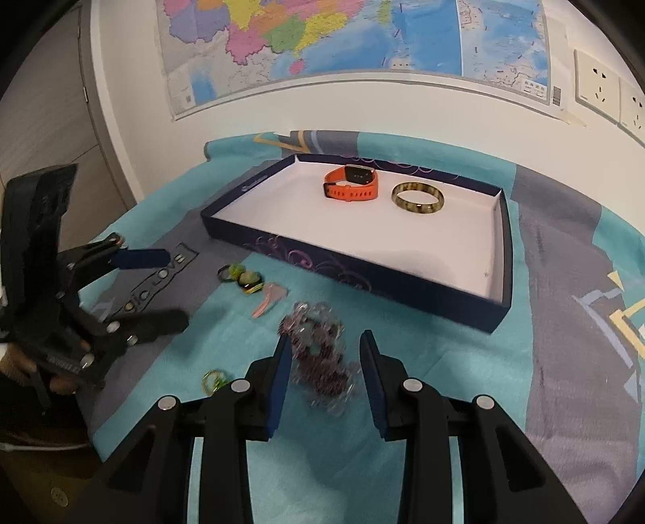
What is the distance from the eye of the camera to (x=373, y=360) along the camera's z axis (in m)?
0.094

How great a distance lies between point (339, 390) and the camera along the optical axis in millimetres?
132

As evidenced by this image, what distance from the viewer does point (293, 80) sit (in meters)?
0.344

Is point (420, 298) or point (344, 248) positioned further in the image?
point (344, 248)

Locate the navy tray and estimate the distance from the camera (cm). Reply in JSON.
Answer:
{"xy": [363, 278], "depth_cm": 17.4}

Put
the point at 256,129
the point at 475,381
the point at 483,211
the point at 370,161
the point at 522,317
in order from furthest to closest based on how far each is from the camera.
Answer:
the point at 256,129 → the point at 370,161 → the point at 483,211 → the point at 522,317 → the point at 475,381

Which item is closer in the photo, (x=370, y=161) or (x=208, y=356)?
(x=208, y=356)

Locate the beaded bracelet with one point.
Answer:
[319, 347]

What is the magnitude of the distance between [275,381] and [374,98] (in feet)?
1.338

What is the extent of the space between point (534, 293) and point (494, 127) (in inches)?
9.95

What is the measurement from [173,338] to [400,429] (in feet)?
0.600

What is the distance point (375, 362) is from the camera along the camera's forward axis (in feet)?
0.304

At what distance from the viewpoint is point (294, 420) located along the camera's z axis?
0.123 meters

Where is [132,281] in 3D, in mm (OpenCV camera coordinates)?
(-228, 3, 229)

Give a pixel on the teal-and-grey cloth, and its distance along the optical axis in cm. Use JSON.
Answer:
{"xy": [363, 473], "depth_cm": 9.7}

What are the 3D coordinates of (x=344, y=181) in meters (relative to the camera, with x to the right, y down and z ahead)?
(0.028, -0.131, 0.314)

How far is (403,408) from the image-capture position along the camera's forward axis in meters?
0.068

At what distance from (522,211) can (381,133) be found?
0.820 ft

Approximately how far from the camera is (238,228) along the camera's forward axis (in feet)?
0.718

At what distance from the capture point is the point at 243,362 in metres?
0.153
